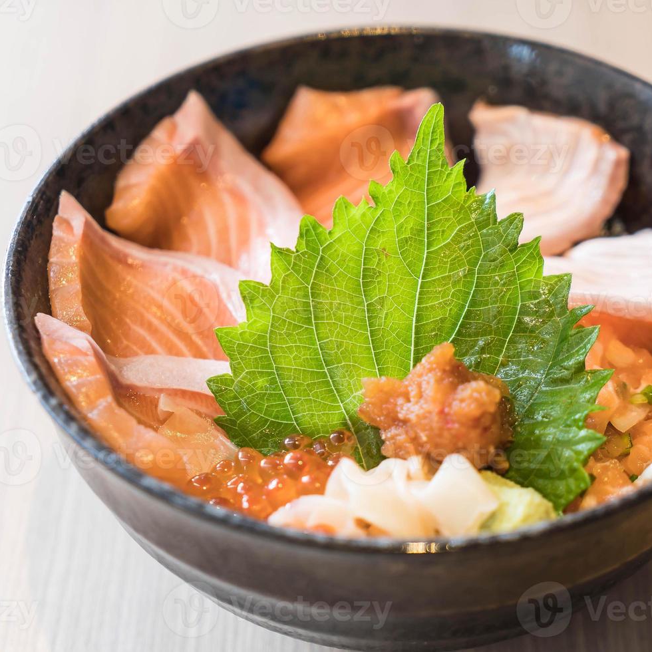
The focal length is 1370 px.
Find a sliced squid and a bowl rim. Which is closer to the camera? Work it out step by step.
Sliced squid: pixel (396, 500), depth ≈ 26.8 cm
Bowl rim: pixel (390, 547), depth ≈ 24.1 cm
Comparison: 24.1 < 26.8
Answer: bowl rim
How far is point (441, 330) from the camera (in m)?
0.298
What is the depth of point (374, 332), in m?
0.298
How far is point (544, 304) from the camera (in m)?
0.296
